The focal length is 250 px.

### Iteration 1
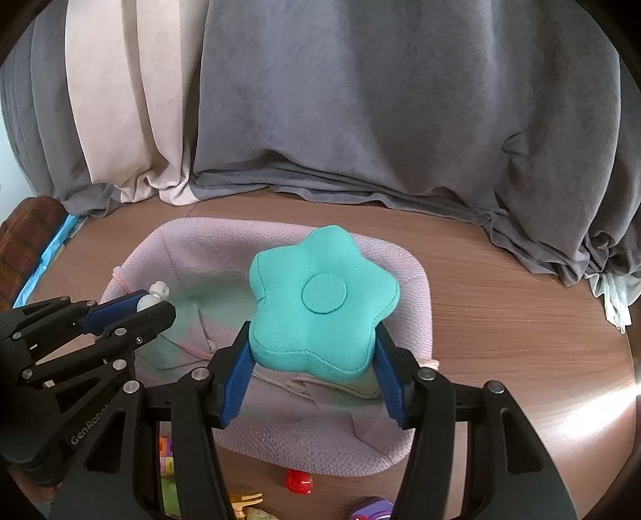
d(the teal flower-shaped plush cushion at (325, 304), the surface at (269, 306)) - 2.5 cm

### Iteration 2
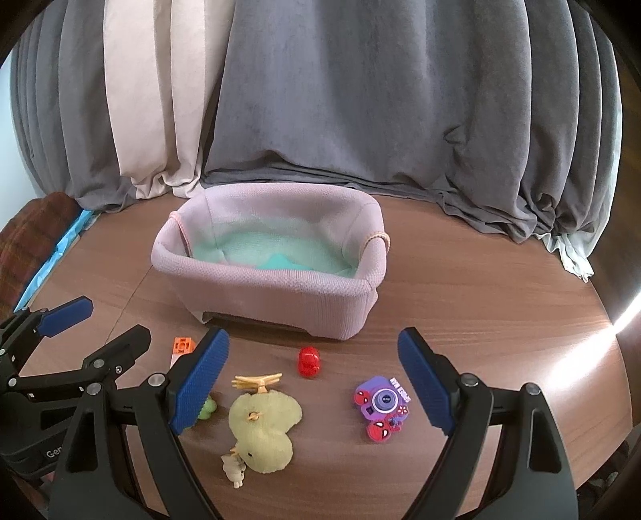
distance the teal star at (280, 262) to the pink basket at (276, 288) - 9.6 cm
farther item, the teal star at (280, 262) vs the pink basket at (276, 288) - the teal star

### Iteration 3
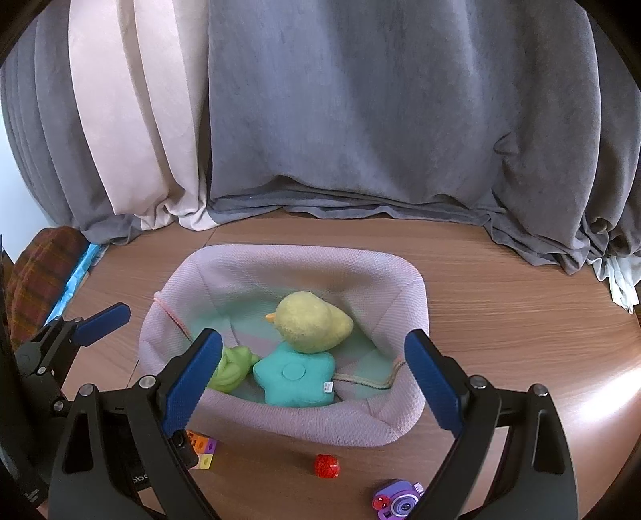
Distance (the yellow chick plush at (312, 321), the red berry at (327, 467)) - 13.2 cm
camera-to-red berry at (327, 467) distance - 15.2 cm
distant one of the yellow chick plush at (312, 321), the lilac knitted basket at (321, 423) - the yellow chick plush
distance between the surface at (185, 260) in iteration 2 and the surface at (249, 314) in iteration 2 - 8.5 cm

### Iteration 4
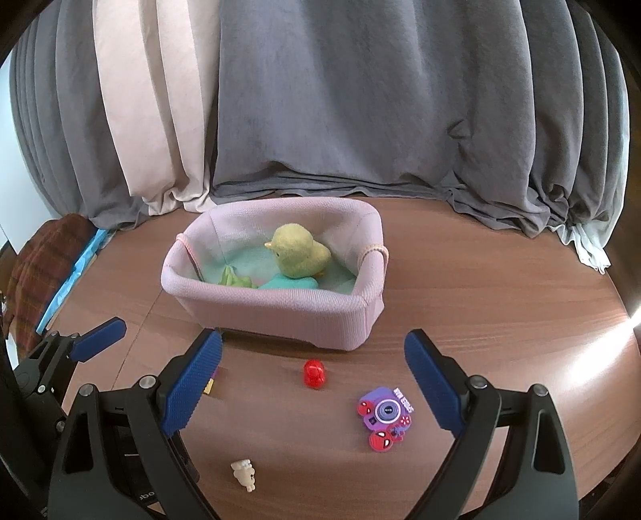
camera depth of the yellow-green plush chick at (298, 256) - 26.2 cm
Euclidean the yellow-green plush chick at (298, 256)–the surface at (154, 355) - 25.2 cm
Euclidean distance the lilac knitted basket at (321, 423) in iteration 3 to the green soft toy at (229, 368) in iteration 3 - 10.0 cm
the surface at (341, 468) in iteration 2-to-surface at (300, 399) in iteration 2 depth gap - 5.4 cm
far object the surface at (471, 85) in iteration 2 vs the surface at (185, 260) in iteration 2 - the surface at (471, 85) in iteration 2
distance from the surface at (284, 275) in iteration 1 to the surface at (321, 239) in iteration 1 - 2.7 cm
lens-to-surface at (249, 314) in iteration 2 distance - 24.1 cm
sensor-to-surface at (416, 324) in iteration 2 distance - 27.6 cm
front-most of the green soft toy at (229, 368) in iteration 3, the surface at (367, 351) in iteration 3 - the green soft toy at (229, 368) in iteration 3
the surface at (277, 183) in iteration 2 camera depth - 29.1 cm
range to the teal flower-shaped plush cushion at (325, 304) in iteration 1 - 10.8 cm
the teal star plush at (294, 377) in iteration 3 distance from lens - 19.9 cm
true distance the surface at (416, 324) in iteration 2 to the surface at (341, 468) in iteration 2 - 18.7 cm
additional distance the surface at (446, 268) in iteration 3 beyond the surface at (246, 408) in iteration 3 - 19.5 cm
